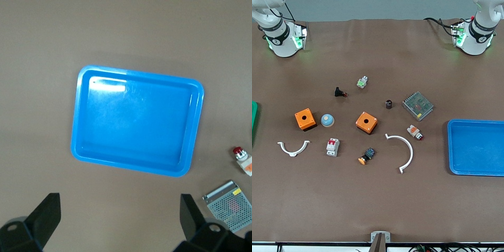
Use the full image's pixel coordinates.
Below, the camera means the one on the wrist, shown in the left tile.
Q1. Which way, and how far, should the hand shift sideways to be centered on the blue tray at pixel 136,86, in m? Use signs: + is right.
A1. +0.020

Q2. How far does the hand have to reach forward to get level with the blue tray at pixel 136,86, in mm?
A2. 409

